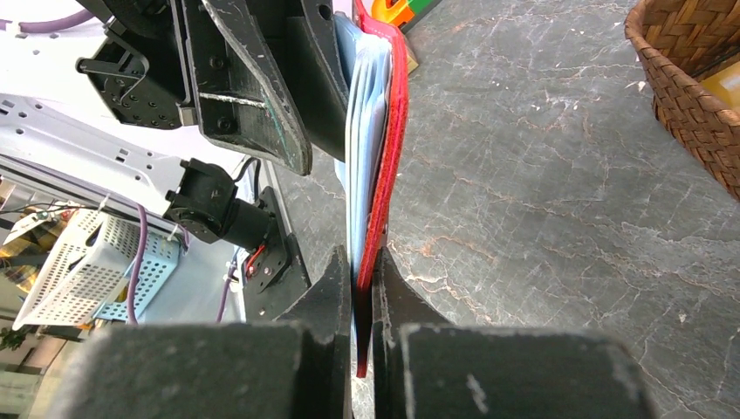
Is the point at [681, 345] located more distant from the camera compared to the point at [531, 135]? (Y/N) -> N
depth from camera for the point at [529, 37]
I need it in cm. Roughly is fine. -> Its depth is about 36 centimeters.
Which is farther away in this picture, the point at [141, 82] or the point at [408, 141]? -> The point at [408, 141] is more distant.
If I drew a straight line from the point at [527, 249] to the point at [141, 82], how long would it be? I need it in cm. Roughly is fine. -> That's roughly 30 centimeters.
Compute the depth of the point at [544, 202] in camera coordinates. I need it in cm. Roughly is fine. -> About 27 centimeters.
